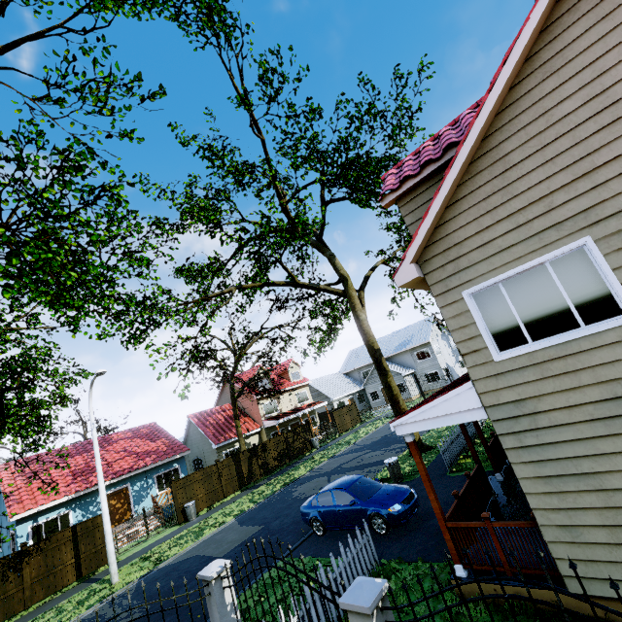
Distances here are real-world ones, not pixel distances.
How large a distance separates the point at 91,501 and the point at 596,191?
28059mm

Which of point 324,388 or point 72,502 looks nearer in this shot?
point 72,502

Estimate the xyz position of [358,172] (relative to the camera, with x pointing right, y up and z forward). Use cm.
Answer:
(304, 892, 2003)

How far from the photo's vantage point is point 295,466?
24703mm

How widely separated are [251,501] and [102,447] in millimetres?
13718

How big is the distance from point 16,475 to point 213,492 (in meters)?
12.7

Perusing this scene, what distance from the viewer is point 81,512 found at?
64.4 ft

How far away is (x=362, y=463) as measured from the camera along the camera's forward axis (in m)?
19.3

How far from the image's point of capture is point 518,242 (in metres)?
5.39

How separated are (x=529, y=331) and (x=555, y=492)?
8.66ft

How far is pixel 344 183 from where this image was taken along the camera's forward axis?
19.1 metres

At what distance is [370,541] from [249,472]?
58.6 feet

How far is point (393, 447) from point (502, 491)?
1230cm

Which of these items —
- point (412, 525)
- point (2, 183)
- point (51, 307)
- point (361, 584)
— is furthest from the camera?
point (412, 525)

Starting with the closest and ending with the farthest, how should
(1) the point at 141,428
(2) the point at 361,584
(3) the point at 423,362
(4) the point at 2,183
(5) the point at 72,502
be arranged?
(2) the point at 361,584
(4) the point at 2,183
(5) the point at 72,502
(1) the point at 141,428
(3) the point at 423,362

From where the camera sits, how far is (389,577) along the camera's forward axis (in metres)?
7.48

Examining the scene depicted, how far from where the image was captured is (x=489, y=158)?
5.64m

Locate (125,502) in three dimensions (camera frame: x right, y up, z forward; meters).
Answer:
(-12.77, -13.24, 21.45)

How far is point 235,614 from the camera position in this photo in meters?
5.12

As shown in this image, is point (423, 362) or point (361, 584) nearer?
point (361, 584)

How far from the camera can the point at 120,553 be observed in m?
16.7

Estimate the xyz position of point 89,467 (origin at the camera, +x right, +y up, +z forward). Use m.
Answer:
(-15.52, -11.02, 21.83)

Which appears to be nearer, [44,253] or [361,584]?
[361,584]
